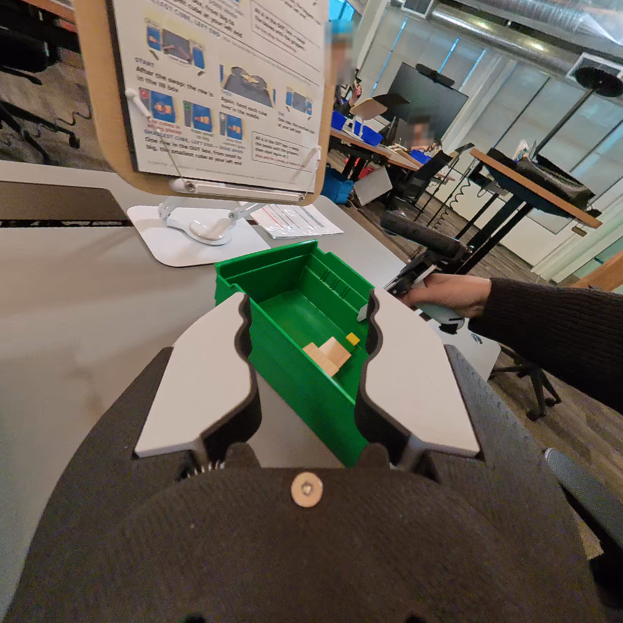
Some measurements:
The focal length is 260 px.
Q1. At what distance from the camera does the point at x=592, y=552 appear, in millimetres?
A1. 1264

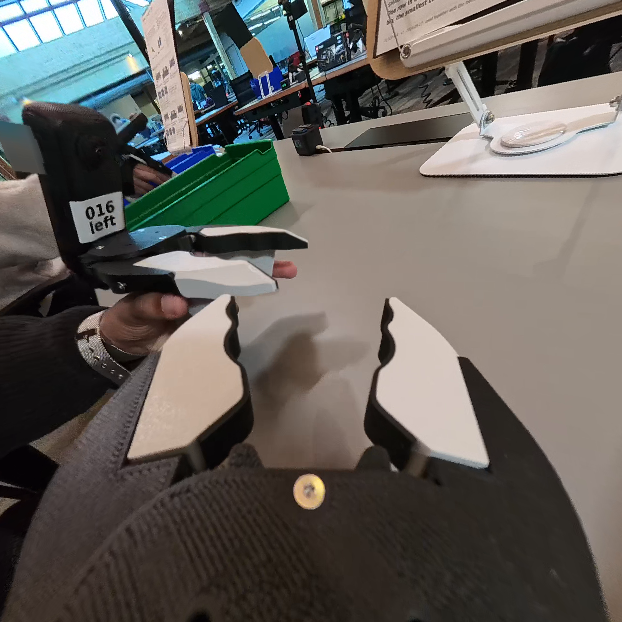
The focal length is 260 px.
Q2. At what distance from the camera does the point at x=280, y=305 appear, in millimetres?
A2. 296

